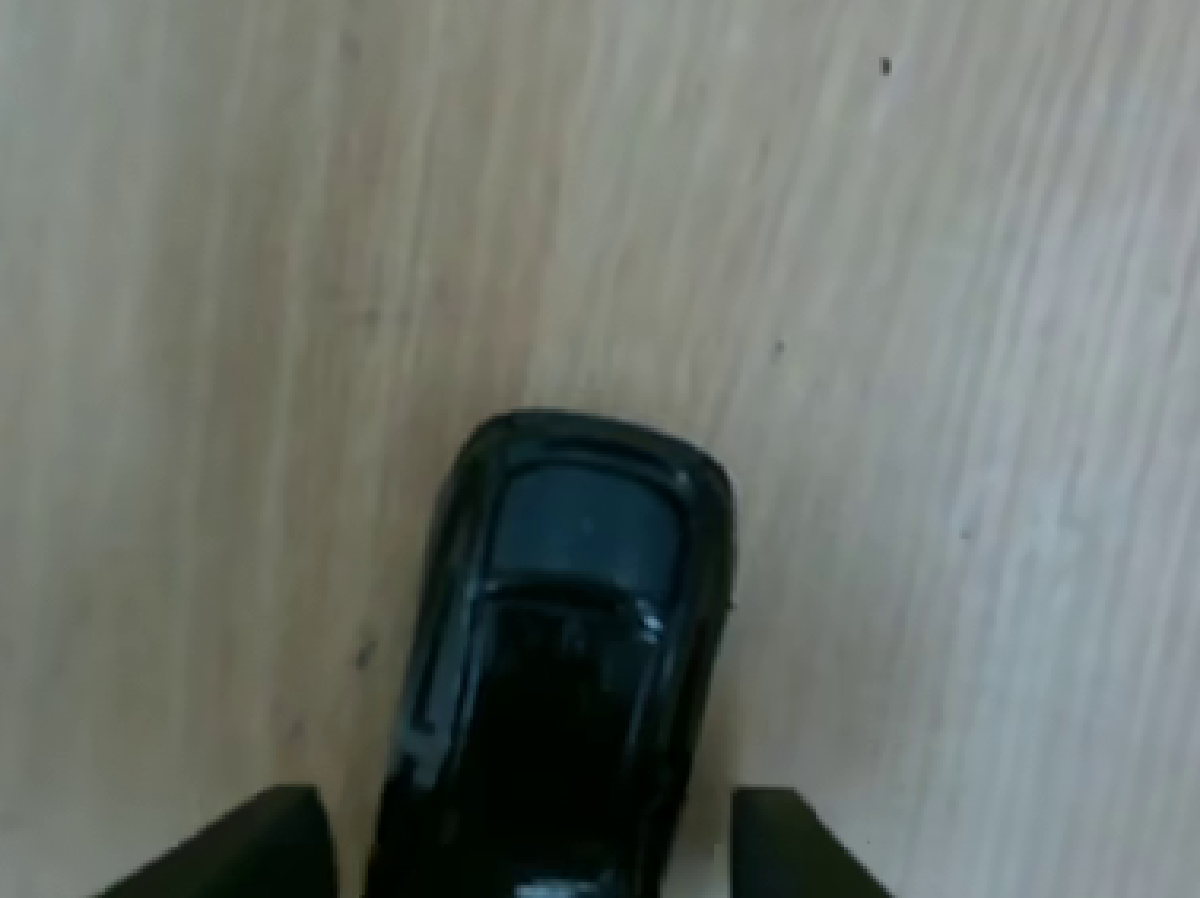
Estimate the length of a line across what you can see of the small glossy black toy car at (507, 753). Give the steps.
Actual size ≈ 2.7 cm
Opposite edges: (397, 733), (684, 786)
Apparent size = √((684 - 397)² + (786 - 733)²) = 292 px
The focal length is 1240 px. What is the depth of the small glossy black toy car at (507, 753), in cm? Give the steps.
Depth = focal length × actual size / apparent size = 1240 × 2.7 / 292 = 11.5 cm
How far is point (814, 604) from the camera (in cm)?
12.9
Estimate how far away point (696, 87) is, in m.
0.122
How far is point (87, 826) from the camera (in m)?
0.125
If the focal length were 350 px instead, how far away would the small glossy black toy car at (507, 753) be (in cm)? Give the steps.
Depth = focal length × actual size / apparent size = 350 × 2.7 / 292 = 3.2 cm
